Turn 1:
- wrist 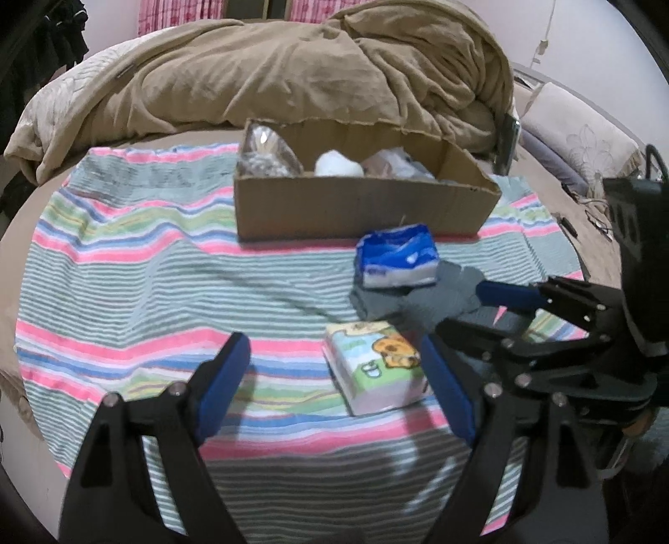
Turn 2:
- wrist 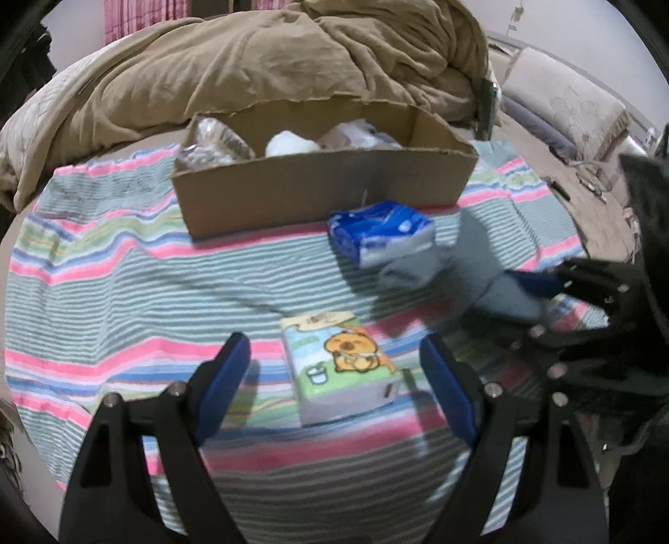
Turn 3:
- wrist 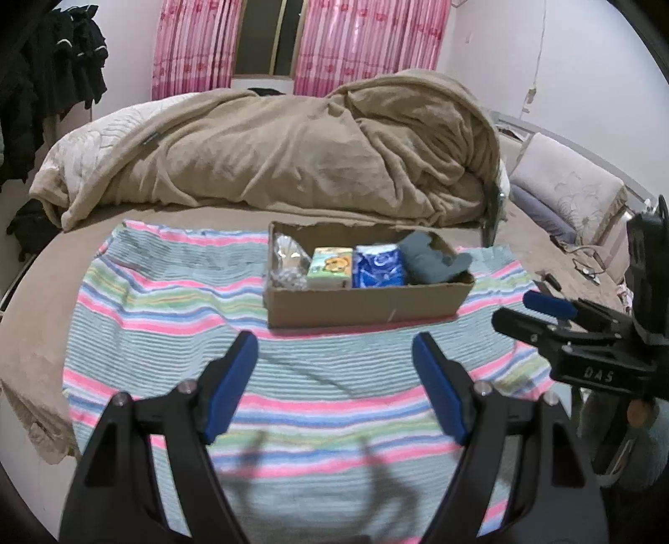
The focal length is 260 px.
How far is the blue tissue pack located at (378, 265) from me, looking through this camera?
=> 11.8 inches
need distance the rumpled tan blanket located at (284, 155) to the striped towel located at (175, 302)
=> 13.9 inches
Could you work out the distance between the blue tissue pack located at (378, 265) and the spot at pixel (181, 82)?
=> 116.6 inches
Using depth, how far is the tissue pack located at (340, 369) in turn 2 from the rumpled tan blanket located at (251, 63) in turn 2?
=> 18.6 inches
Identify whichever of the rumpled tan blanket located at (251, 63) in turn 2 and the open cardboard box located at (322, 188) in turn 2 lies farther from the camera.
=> The rumpled tan blanket
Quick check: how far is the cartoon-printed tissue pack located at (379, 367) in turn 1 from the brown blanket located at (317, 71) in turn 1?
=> 19.0 inches
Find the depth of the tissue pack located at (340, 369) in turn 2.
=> 4.1 inches
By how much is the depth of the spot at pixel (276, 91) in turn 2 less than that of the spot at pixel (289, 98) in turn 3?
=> 10.8 inches
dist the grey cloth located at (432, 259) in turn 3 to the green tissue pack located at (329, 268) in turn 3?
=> 5.3 inches
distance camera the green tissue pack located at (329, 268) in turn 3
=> 10.5 inches
